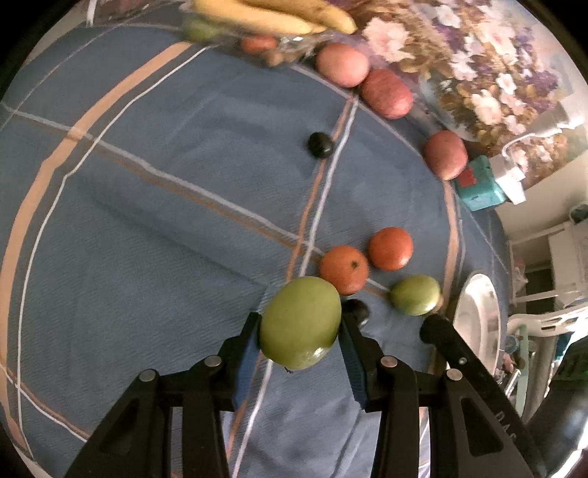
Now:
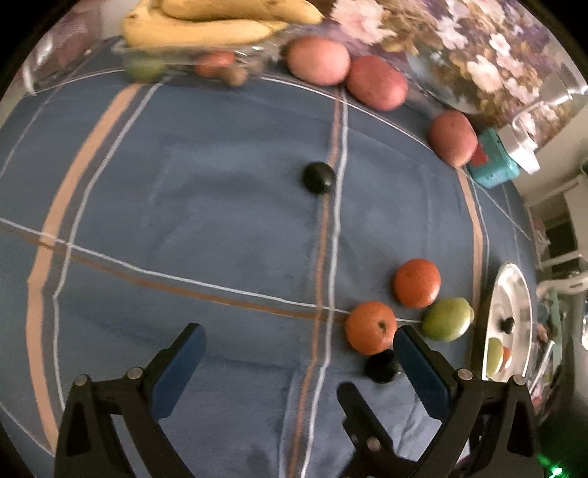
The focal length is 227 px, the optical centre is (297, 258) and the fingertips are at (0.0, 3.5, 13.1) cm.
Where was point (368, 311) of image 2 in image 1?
[343, 250]
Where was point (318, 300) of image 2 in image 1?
[300, 234]
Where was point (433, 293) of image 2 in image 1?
[404, 260]
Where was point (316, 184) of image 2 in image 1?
[318, 150]
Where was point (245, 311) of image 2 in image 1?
[236, 223]
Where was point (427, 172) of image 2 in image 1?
[416, 173]
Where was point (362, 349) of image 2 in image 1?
[332, 283]
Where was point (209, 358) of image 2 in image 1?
[192, 253]
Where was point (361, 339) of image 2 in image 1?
[333, 272]
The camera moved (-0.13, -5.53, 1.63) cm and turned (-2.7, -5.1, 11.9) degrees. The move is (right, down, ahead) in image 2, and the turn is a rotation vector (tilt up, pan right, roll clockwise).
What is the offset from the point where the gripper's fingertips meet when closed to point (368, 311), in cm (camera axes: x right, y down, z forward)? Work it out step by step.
In image 1: (343, 250)
Lens distortion: small
Corrected for the turn = (343, 250) rotated by (2.7, 5.1, -11.9) degrees = (361, 227)
Disparity in y = 227 − 311 = -84 px
Pixels from centre = 227 − 258 = -31 px
Depth = (focal length × move down − pixels from centre × move ahead) ÷ disparity = (227 × (-5.53) − (-31) × 1.63) ÷ (-84) = (-1255.31 − (-50.53)) ÷ (-84) = -1204.78 ÷ (-84) = 14.3 cm
Right of the camera ≈ 4.8 cm
Down from the camera ≈ 3.6 cm
From the fingertips = (right, down, depth) − fingertips = (4.8, 3.6, 14.3) − (0.0, 3.5, 13.1) = (4.8, 0.1, 1.2) cm
Between the fingers? maybe
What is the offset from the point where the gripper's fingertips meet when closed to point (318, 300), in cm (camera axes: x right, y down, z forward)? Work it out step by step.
In image 1: (300, 234)
Lens distortion: small
Corrected for the turn = (300, 234) rotated by (2.7, 5.1, -11.9) degrees = (314, 221)
Disparity in y = 221 − 300 = -79 px
Pixels from centre = 221 − 258 = -37 px
Depth = (focal length × move down − pixels from centre × move ahead) ÷ disparity = (227 × (-5.53) − (-37) × 1.63) ÷ (-79) = (-1255.31 − (-60.31)) ÷ (-79) = -1195 ÷ (-79) = 15.1 cm
Right of the camera = (x − centre x) × depth ÷ focal length = (318 − 297) × 15.1 ÷ 227 = 1.4 cm
Down from the camera = (y − centre y) × depth ÷ focal length = (300 − 258) × 15.1 ÷ 227 = 2.8 cm
From the fingertips = (right, down, depth) − fingertips = (1.4, 2.8, 15.1) − (0.0, 3.5, 13.1) = (1.4, -0.7, 2.0) cm
Between the fingers? no
